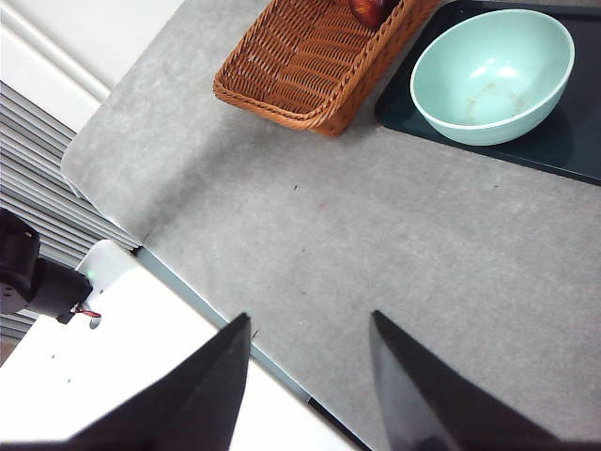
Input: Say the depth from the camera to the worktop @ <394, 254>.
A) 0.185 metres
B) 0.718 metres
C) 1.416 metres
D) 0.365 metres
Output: D
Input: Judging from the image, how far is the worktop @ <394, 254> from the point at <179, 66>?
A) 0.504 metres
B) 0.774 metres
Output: A
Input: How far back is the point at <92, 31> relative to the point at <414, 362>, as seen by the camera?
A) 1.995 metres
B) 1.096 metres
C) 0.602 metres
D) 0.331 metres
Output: B
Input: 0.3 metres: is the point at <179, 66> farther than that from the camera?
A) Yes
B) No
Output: A
